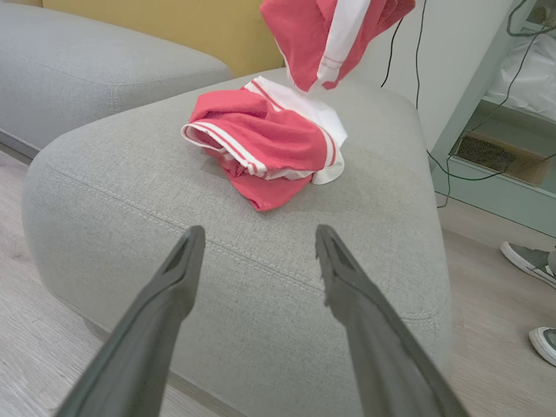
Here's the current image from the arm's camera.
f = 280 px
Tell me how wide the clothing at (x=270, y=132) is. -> 16 cm
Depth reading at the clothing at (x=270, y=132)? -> 29 cm
